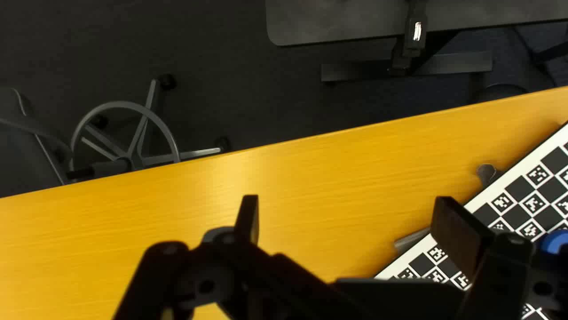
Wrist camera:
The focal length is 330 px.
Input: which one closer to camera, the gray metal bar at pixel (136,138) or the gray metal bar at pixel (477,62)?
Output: the gray metal bar at pixel (477,62)
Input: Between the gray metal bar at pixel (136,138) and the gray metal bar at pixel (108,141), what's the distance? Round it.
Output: roughly 13 cm
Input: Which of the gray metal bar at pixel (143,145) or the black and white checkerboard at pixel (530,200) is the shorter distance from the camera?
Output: the black and white checkerboard
